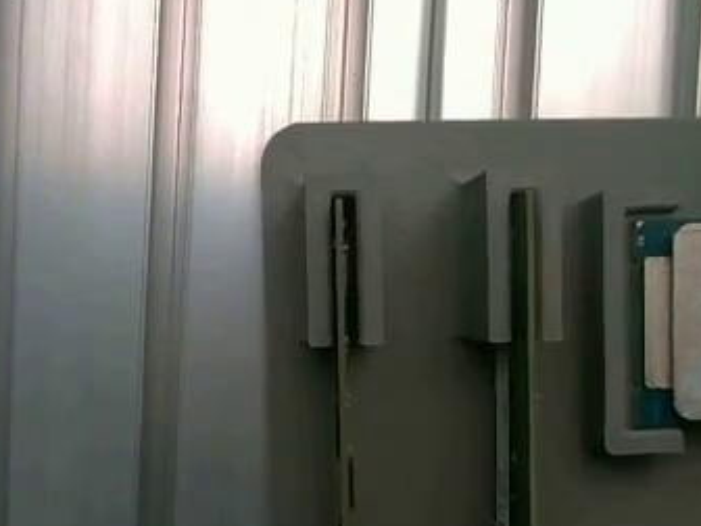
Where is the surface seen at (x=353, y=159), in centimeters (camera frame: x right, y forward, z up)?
(0.0, 18.9, 2.3)

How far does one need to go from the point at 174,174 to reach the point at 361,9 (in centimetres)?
5.9

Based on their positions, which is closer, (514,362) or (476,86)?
(514,362)

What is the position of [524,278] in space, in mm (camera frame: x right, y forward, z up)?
(34, 166, -3)

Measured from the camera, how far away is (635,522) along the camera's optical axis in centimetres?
18.8

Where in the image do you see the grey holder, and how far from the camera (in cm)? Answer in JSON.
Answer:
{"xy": [416, 447], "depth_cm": 18.5}

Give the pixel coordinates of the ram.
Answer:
[349, 389]

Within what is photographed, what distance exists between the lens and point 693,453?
190 millimetres

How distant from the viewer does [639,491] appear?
18.9 cm

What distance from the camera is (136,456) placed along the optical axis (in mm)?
188

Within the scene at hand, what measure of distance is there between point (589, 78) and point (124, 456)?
14.2 centimetres

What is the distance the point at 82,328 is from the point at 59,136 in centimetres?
4.5

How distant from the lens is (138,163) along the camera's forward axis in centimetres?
19.2

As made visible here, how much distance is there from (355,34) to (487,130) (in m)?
0.039

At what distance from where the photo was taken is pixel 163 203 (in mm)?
193

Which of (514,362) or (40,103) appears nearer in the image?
(514,362)

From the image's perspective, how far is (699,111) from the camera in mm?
202

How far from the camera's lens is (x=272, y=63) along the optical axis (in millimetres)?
195
